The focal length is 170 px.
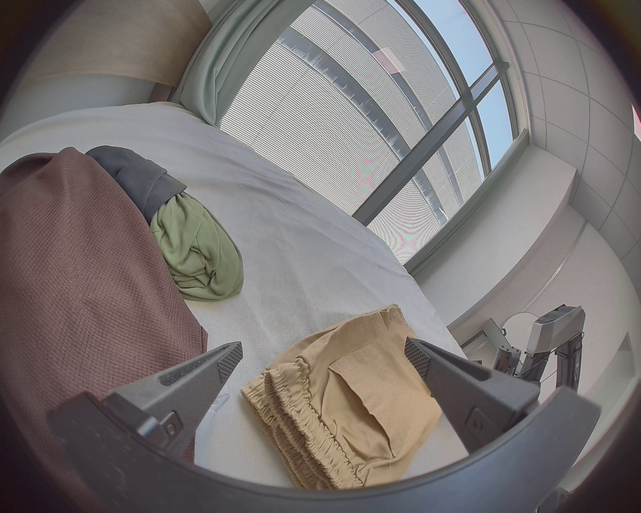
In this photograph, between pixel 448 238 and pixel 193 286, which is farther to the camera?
pixel 448 238

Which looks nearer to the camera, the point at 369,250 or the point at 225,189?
the point at 225,189

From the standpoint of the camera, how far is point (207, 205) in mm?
254

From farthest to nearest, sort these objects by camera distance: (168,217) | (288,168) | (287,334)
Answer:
(288,168) > (287,334) > (168,217)

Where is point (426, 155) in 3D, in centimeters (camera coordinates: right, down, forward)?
(87.1, -83.0, 115.6)

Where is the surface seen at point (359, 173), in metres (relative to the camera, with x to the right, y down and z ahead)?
(0.308, -0.659, 1.267)

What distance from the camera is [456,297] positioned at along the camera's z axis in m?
1.59

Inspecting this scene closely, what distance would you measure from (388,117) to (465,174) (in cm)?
114.9

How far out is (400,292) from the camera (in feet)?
2.21

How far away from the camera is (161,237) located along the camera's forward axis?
0.426 feet

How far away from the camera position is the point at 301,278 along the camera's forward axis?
11.70 inches

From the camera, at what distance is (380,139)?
3.627ft

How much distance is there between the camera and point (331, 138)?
40.17 inches

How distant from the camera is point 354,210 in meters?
1.52

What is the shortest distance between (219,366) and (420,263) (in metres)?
2.25

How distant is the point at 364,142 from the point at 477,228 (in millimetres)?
1639

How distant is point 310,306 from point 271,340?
0.309 feet

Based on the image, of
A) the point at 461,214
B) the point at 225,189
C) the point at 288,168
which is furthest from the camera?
the point at 461,214

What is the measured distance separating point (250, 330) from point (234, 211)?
0.738 ft

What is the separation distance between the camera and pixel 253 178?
1.567 ft

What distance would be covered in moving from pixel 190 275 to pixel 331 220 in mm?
672

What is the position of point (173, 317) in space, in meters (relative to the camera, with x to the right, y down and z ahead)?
(-0.119, 0.048, 0.109)

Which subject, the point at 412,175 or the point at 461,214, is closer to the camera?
the point at 412,175
